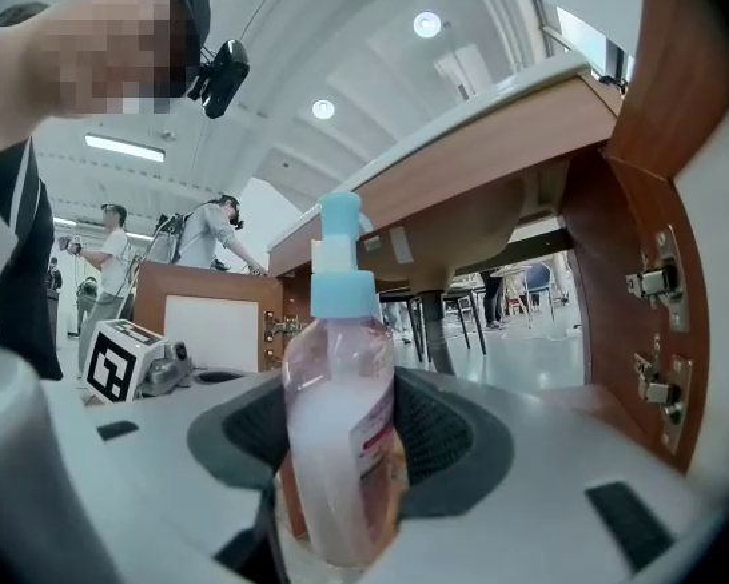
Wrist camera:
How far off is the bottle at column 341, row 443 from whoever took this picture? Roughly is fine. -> 7 cm
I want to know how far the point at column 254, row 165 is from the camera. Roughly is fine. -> 205 cm
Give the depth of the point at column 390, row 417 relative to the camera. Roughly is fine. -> 9 cm
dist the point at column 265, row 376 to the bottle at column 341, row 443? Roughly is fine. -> 4 cm
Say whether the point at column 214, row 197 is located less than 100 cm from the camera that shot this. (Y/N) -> N
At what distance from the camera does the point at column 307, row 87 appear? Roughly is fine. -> 123 cm
